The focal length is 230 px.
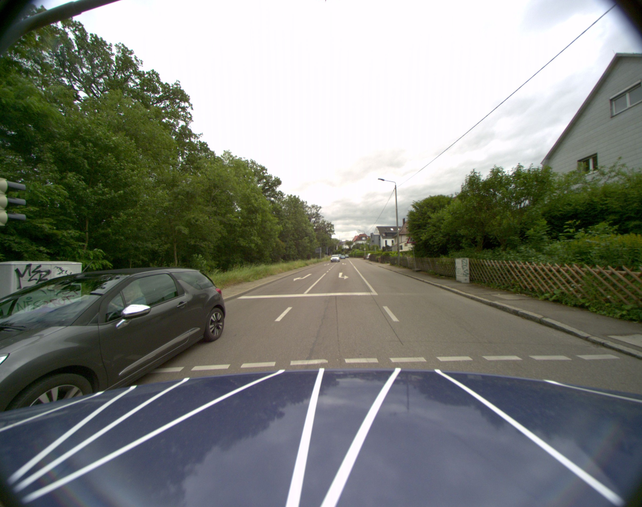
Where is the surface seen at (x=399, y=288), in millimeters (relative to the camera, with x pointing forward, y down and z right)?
(10533, 1524, 3616)

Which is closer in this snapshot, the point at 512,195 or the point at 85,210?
the point at 512,195

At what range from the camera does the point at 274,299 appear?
29.6 feet

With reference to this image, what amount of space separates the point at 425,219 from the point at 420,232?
0.92 m

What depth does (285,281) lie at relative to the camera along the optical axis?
15.1 metres

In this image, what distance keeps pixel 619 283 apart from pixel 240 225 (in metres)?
24.4

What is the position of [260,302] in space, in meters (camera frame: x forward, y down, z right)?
(8.57, 1.76, -2.33)

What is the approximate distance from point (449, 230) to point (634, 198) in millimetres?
5683

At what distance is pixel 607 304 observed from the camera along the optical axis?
4.73 meters

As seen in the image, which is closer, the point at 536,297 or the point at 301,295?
the point at 536,297

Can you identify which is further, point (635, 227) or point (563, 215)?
point (563, 215)

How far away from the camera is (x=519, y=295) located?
23.5ft

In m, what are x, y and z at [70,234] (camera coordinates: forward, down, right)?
(8.13, -0.77, -9.08)

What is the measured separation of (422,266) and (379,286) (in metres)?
8.38

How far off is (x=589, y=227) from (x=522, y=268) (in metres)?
4.48

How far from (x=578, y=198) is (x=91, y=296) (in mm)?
14943

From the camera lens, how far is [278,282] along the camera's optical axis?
1425cm

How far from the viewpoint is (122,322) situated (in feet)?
9.54

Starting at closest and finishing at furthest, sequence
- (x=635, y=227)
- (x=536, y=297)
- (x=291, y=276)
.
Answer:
(x=536, y=297) < (x=635, y=227) < (x=291, y=276)

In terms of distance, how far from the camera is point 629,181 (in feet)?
25.5

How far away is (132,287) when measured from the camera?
9.72 feet

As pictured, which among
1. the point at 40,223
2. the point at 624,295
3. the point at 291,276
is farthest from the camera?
the point at 291,276

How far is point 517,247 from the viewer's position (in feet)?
30.0
